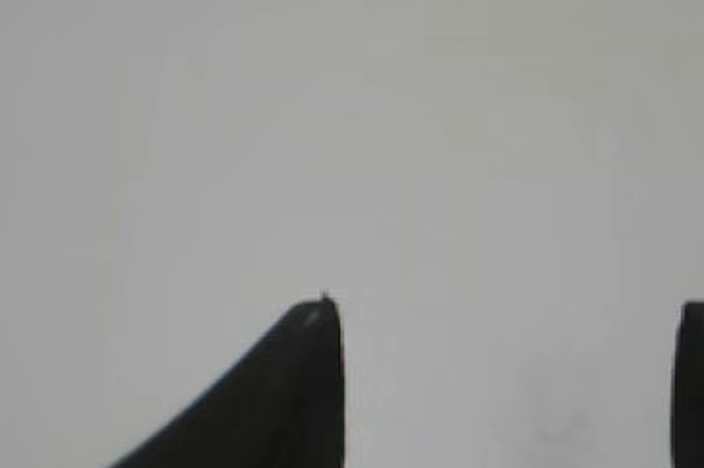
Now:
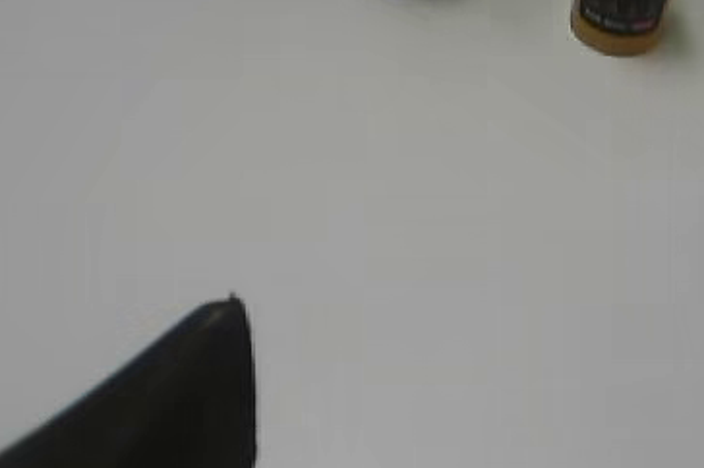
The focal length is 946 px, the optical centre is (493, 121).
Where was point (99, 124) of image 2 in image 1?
out of view
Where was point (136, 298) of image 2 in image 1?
[208, 60]
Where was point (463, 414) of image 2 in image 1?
[513, 201]
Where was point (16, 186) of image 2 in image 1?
out of view
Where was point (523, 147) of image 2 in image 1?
out of view
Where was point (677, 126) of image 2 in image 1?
out of view
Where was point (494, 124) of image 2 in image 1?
out of view
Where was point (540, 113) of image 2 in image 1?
out of view
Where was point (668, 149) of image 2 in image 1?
out of view
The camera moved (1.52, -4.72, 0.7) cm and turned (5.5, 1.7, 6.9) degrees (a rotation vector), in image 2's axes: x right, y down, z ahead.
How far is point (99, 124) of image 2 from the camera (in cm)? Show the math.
Match in image 1: out of view, so can't triangulate
Depth by eye ≈ 48.5 cm
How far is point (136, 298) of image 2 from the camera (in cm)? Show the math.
Match in image 1: (208, 60)
Lens distortion: small
Corrected for the turn = (208, 60) rotated by (-5.5, -1.7, -6.9) degrees = (177, 187)
Disparity in y = 187 − 298 = -111 px
Pixels from centre = 187 − 121 = 66 px
Depth = (focal length × move down − pixels from centre × move ahead) / disparity = (946 × (-4.72) − 66 × 0.7) / (-111) = (-4465.12 − 46.2) / (-111) = -4511.32 / (-111) = 40.6 cm
